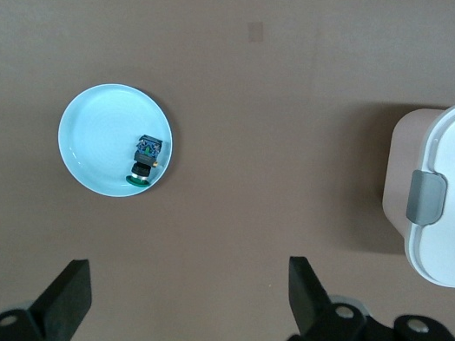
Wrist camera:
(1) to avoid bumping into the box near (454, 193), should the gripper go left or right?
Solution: left
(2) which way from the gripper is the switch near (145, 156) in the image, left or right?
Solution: left
